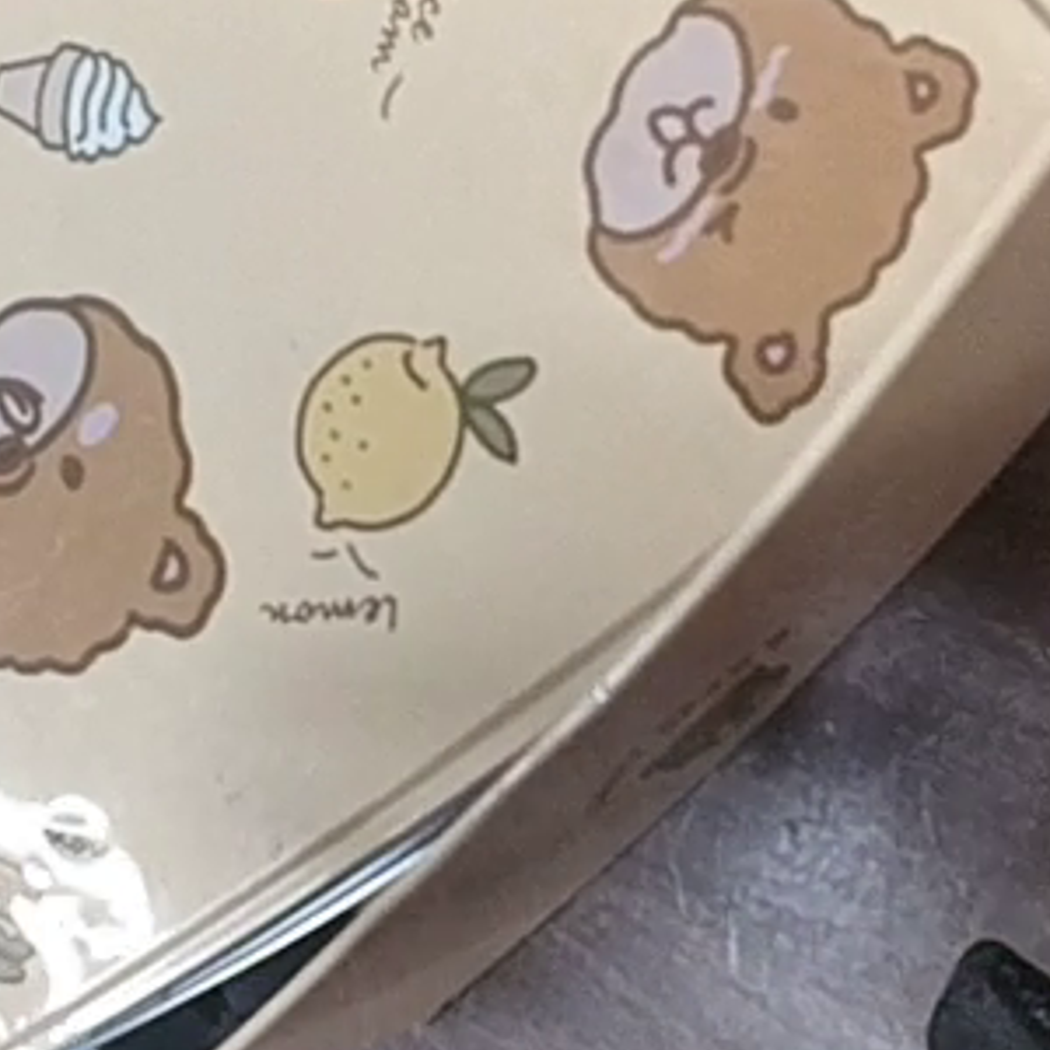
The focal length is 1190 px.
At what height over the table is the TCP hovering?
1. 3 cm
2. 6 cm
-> 2.
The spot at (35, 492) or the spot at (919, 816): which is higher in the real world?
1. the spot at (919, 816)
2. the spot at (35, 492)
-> 2.
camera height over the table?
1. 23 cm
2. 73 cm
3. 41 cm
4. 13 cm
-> 4.
